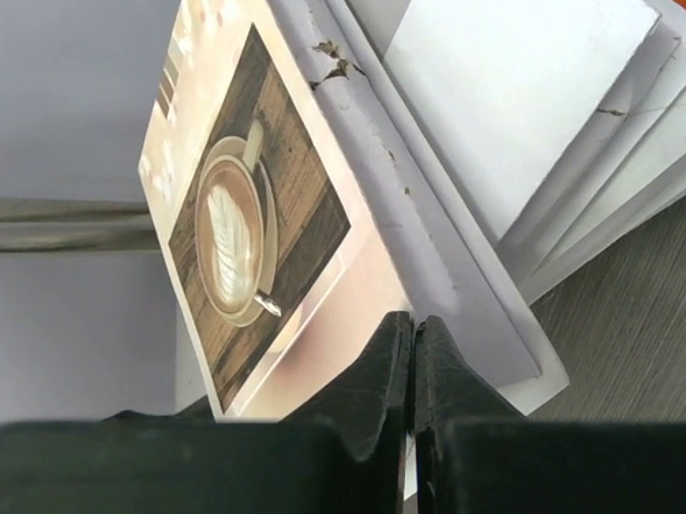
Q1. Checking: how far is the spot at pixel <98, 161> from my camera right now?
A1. ~62.0 centimetres

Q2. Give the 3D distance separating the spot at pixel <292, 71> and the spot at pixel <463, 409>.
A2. ~14.1 centimetres

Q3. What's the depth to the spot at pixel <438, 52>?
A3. ~19.6 centimetres

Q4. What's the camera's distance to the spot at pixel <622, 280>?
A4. ~29.5 centimetres

